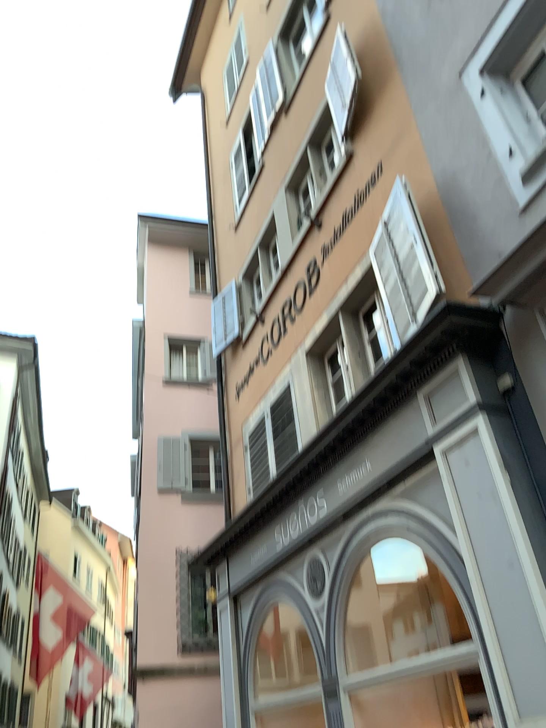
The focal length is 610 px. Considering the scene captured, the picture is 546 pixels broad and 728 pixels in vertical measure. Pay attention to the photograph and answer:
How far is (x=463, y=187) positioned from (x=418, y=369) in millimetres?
1373

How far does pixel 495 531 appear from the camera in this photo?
3463 millimetres

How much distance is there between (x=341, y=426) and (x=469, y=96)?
2.65m

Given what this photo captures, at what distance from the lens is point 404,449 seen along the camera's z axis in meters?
4.45

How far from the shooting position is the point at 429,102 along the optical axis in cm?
479

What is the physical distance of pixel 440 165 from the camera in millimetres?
4605

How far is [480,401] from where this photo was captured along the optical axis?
3.82 metres

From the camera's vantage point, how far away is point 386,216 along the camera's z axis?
15.5ft

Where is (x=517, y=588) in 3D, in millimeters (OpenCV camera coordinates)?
(1340, 1265, 3301)

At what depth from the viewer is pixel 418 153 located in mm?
4828

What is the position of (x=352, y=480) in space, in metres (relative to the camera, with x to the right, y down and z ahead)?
(0.66, 1.02, 4.97)

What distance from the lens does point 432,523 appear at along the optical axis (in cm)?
417

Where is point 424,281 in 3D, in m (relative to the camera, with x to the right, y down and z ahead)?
(1.13, -0.56, 4.50)

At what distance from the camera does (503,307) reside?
376 centimetres
